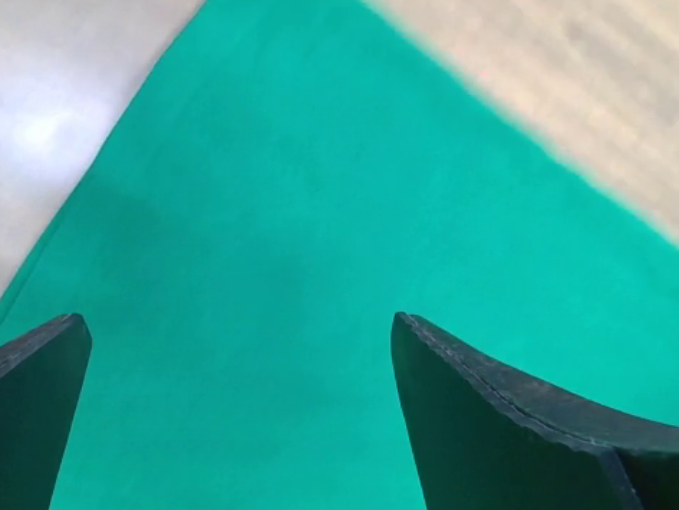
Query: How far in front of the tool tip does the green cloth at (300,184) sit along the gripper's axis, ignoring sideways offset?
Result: 104 mm.
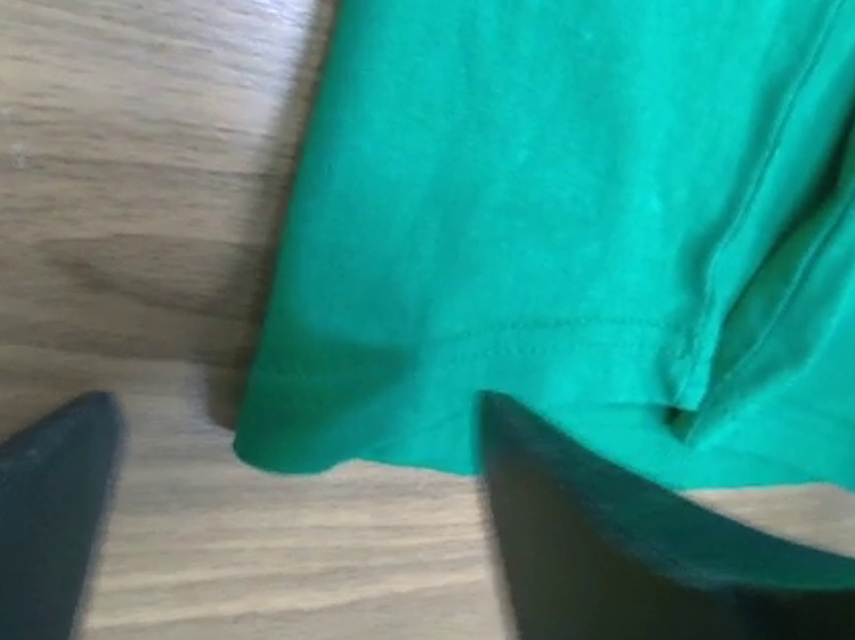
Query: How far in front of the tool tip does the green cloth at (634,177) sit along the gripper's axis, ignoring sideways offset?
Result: 50 mm.
